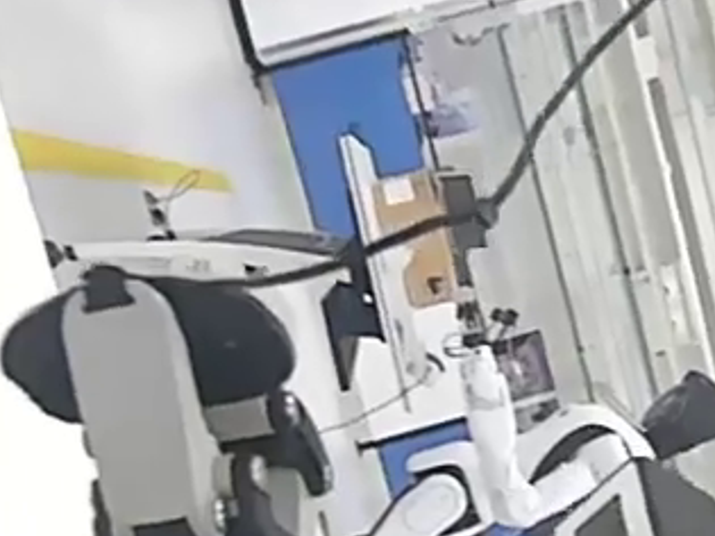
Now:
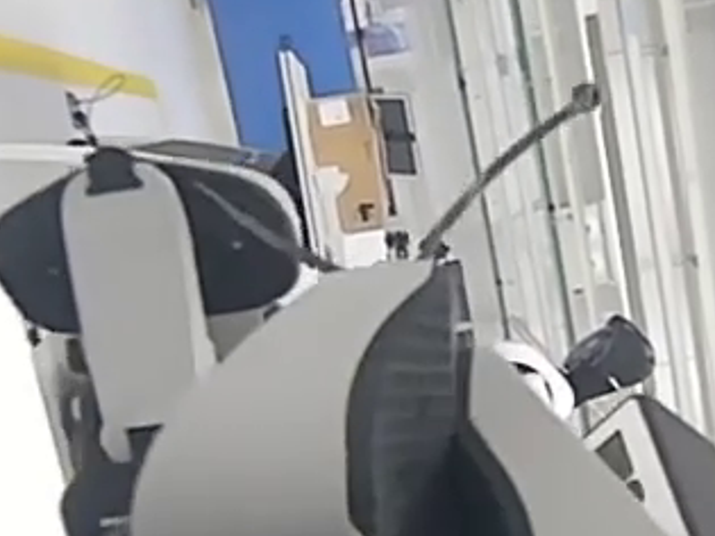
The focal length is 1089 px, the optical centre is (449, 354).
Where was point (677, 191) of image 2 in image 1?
out of view
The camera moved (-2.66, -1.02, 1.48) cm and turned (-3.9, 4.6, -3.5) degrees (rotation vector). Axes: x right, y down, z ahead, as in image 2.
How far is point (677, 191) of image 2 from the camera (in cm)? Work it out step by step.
Same point in image 1: out of view, so can't triangulate
Depth by eye ≈ 602.2 cm
